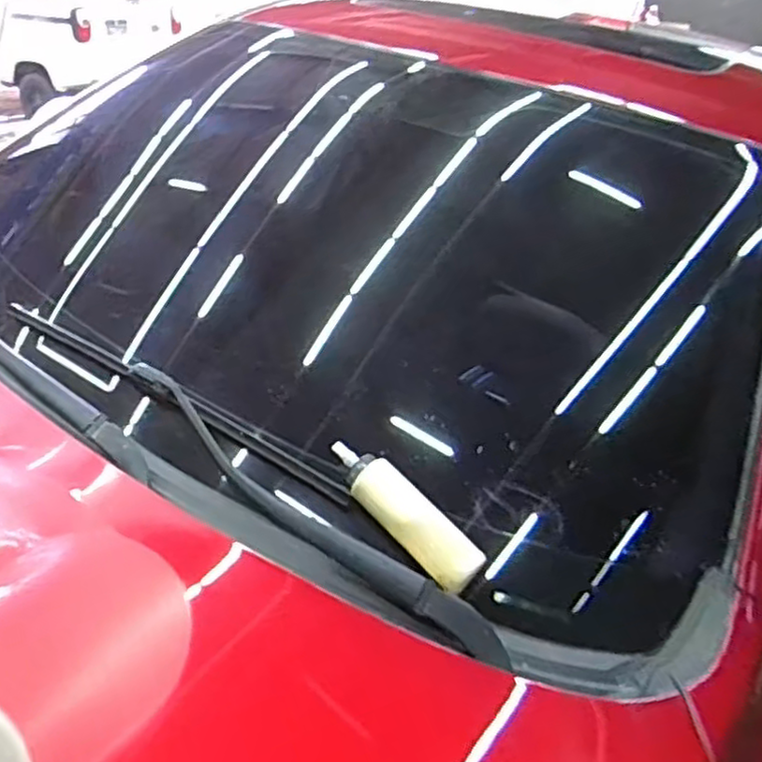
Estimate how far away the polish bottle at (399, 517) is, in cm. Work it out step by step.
Opposite edges: (332, 444), (471, 580)
Real span ≈ 20.8 cm
Span in pixels = √((471 - 332)² + (580 - 444)²) = 194 px
Focal length ≈ 720 px
Distance = focal length · real span / span in pixels = 720 · 20.8 / 194 = 77.2 cm
